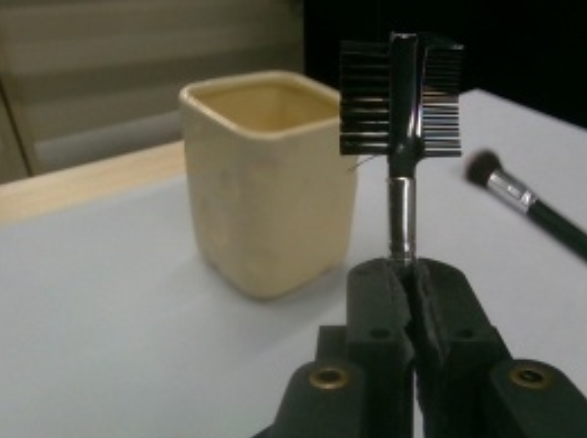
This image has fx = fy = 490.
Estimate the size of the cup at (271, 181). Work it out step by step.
Physical size ≈ 13.5 cm
Opposite edges: (261, 72), (282, 293)
Apparent size = √((282 − 261)² + (293 − 72)²) = 222 px
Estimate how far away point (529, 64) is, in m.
1.112
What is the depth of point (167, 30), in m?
1.449
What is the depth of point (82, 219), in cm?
34.4
